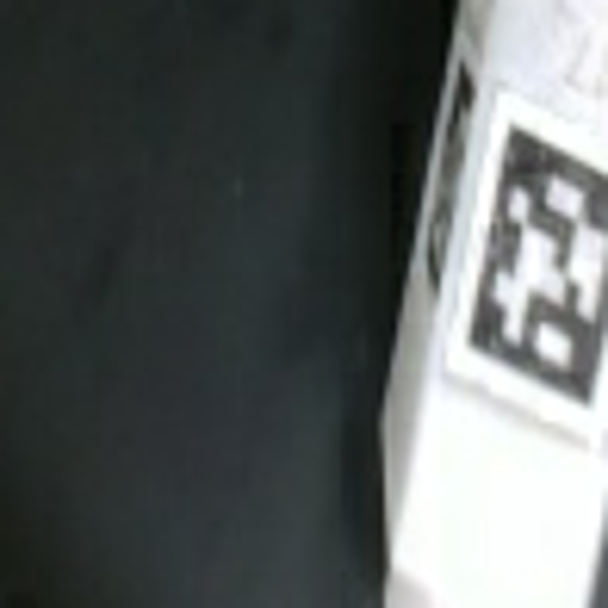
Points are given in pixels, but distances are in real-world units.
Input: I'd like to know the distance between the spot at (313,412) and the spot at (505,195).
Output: 0.049 meters
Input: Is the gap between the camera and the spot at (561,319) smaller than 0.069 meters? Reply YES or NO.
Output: NO
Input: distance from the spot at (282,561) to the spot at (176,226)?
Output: 0.038 meters
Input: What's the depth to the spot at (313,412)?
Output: 0.172 meters
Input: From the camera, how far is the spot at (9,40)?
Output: 0.163 meters
